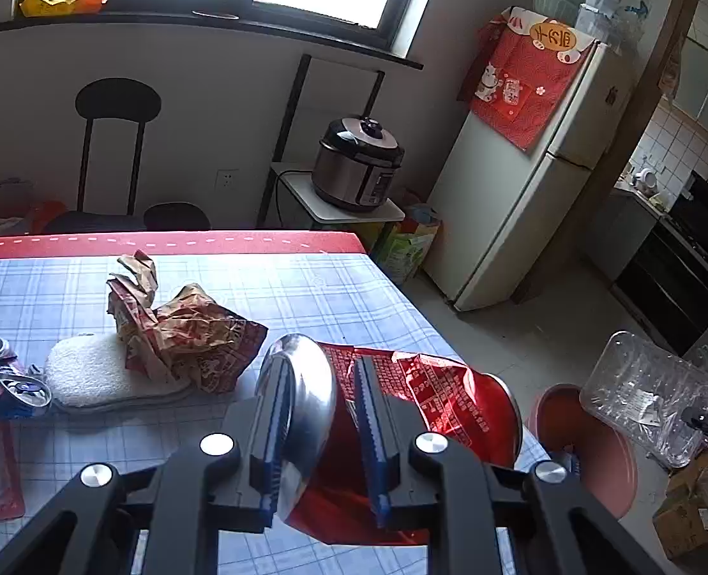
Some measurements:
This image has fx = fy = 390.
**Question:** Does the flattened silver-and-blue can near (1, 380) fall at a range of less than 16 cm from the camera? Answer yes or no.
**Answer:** No

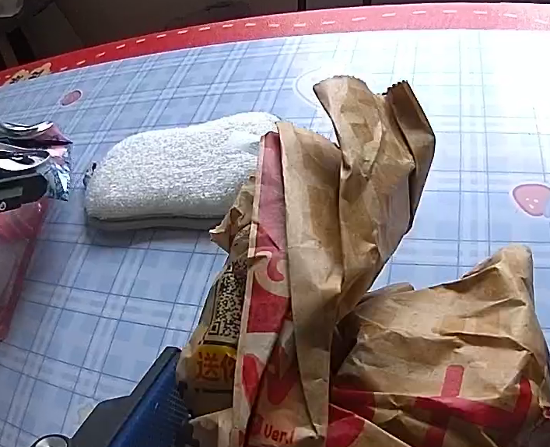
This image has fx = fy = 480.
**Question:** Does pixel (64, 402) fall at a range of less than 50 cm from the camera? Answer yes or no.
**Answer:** Yes

